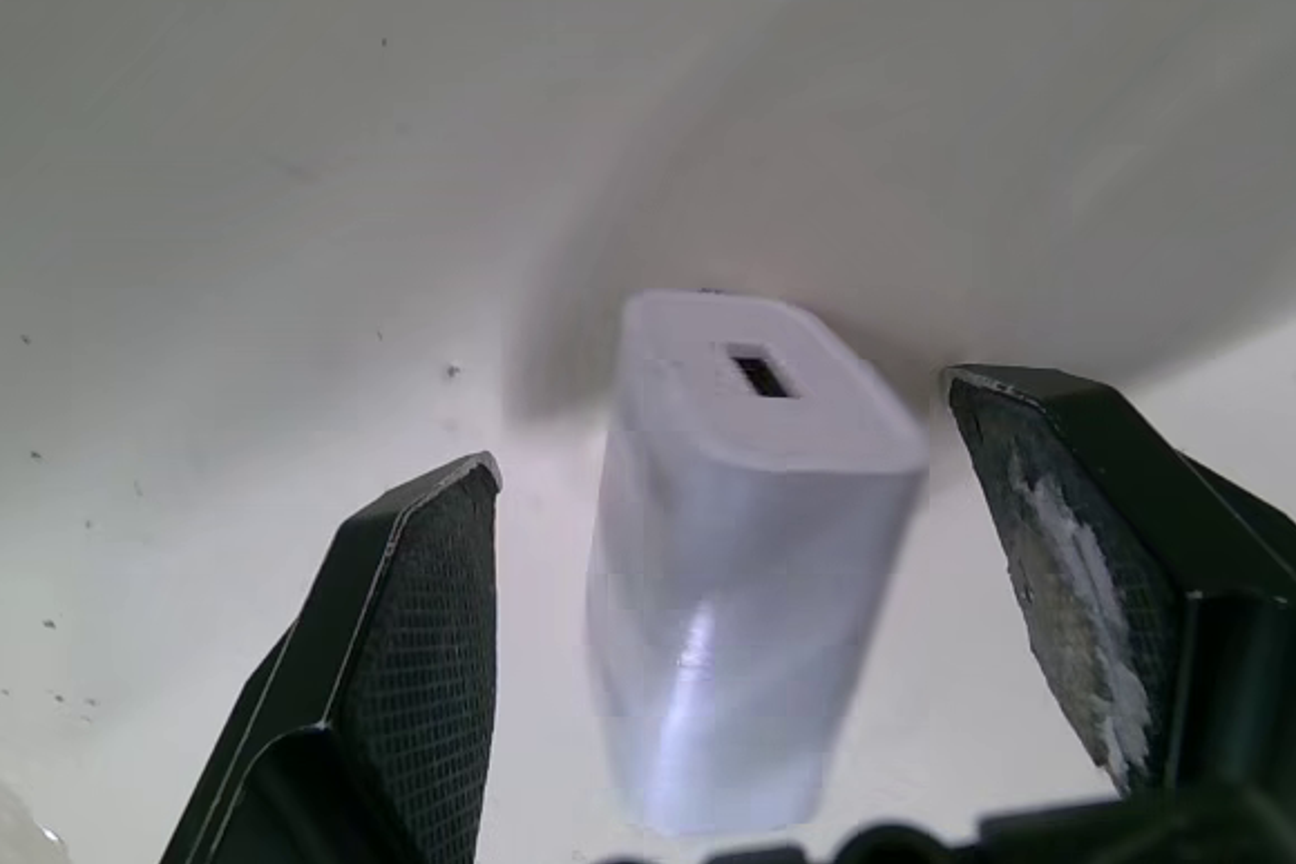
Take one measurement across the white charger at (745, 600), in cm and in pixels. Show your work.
Physical size ≈ 5.8 cm
Edges: (714, 836), (786, 305)
Apparent size = √((786 − 714)² + (836 − 305)²) = 536 px
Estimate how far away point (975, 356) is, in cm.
10.2
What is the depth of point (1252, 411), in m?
0.10
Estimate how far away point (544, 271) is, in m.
0.11
